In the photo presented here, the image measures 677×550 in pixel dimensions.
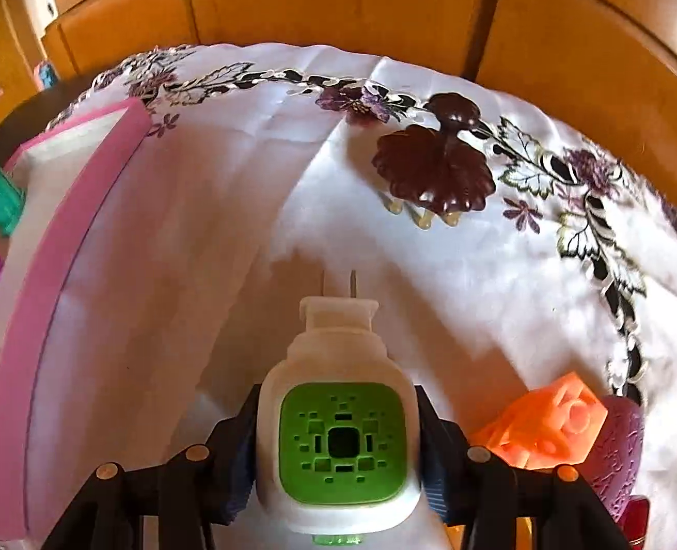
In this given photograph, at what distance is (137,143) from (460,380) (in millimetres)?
259

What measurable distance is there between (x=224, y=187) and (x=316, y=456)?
151mm

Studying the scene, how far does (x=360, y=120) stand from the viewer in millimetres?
207

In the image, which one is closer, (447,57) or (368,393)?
(368,393)

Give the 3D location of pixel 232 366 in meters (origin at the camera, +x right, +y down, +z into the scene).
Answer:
(-0.044, 0.037, 0.123)

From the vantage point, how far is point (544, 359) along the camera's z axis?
129 millimetres

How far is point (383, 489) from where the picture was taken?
0.070 m

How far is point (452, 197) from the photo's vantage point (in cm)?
13.8

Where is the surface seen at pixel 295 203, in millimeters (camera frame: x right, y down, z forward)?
(-23, -38, 166)

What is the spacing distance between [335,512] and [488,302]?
118 millimetres

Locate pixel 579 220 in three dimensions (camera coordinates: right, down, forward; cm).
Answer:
(16.9, -4.3, 17.5)

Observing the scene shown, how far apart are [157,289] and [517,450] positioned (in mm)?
165

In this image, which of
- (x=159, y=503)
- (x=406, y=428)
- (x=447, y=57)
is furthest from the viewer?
(x=447, y=57)

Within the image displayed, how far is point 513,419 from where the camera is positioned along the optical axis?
0.279 ft

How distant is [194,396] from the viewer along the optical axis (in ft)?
0.377

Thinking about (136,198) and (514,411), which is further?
(136,198)

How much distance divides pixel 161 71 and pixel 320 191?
30.1 cm

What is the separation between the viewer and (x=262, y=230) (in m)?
0.156

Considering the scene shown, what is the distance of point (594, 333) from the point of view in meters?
0.136

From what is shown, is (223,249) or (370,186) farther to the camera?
(370,186)

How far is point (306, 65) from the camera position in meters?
0.256

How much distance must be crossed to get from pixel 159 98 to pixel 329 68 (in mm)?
163

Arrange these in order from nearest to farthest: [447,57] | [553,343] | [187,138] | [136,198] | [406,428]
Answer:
[406,428]
[553,343]
[136,198]
[187,138]
[447,57]
